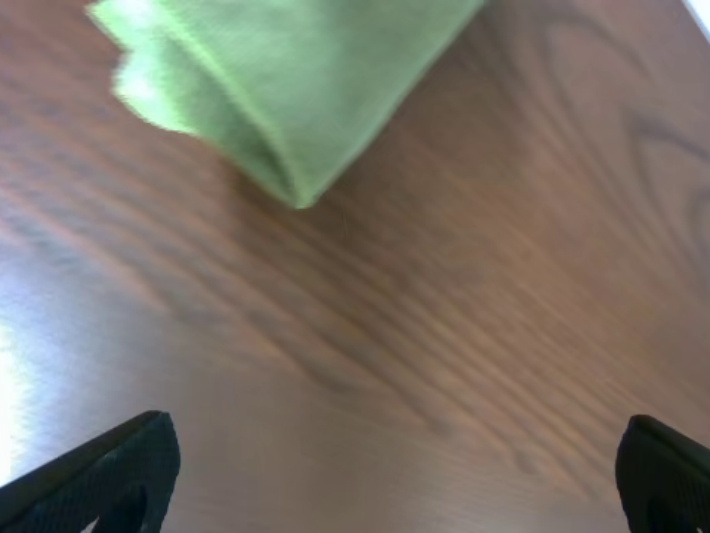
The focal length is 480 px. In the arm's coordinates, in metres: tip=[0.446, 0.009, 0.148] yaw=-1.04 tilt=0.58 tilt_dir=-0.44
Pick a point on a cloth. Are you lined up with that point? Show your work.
Cloth: at (275, 76)
Going straight down, the gripper lands at: (236, 296)
Offset right in the image ≈ 0.009 m
Offset up in the image ≈ 0.094 m
Image right, in the arm's axes = (cos(yaw), sin(yaw)) = (cos(-1.04), sin(-1.04)) = (0.506, -0.862)
Image up, in the arm's axes = (-sin(yaw), cos(yaw)) = (0.862, 0.506)
Move = offset right · image right + offset up · image up = 0.009 · (0.506, -0.862) + 0.094 · (0.862, 0.506) = (0.086, 0.040) m
Target = tip + move = (0.446, 0.009) + (0.086, 0.040) = (0.532, 0.049) m
Length of the move = √(0.086² + 0.040²) = 0.095 m
Lined up (within 0.02 m)? 0.095 ≥ 0.02, so no
